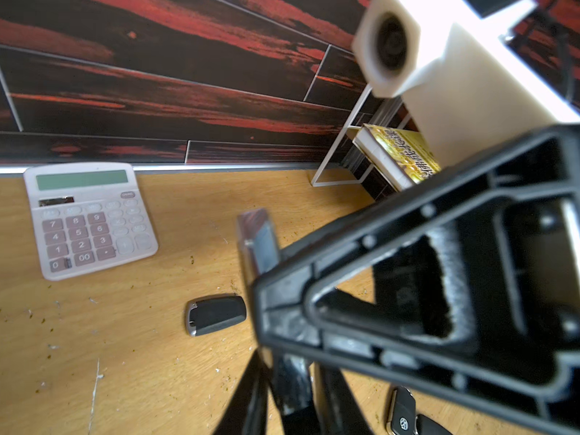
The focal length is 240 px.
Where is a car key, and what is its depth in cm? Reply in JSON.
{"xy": [425, 422], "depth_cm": 33.6}
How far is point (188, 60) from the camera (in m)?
0.370
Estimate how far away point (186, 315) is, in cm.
31.2
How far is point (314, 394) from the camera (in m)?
0.073
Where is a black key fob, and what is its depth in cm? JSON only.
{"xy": [219, 311], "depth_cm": 31.6}
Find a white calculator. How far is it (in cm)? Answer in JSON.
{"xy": [91, 222], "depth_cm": 31.6}
